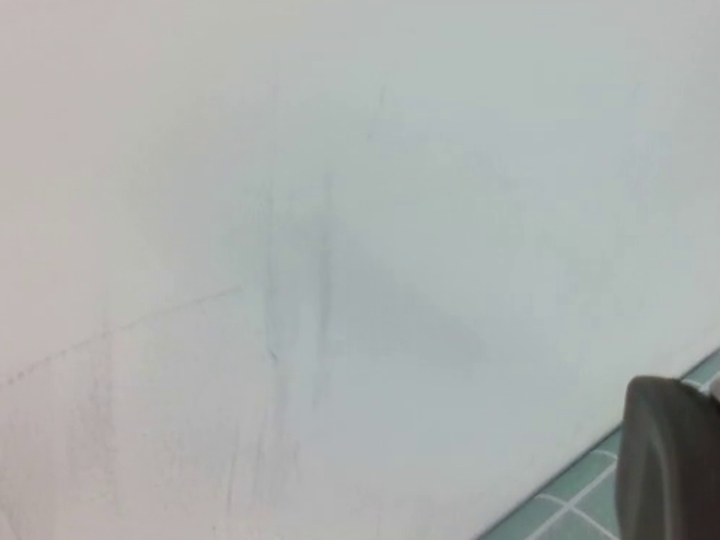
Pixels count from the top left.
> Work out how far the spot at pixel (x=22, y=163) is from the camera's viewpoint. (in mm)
164
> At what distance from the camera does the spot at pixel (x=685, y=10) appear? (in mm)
331
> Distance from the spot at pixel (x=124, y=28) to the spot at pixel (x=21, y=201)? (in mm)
38
